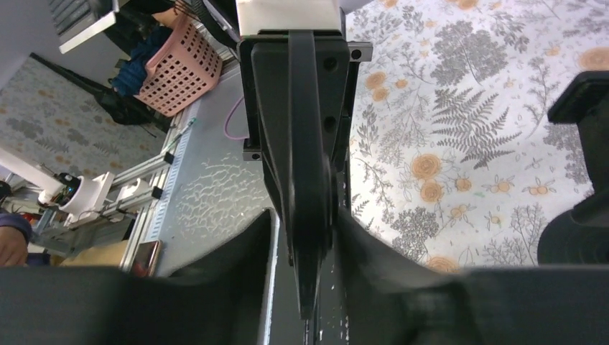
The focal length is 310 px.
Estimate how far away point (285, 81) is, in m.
0.166
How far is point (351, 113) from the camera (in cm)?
21.7
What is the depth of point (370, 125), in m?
0.523
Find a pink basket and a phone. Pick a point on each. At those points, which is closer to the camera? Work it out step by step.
Pink basket: pixel (184, 66), depth ≈ 84.2 cm
Phone: pixel (149, 249), depth ≈ 66.8 cm
Compare the depths: 66.8 < 84.2
Closer: phone
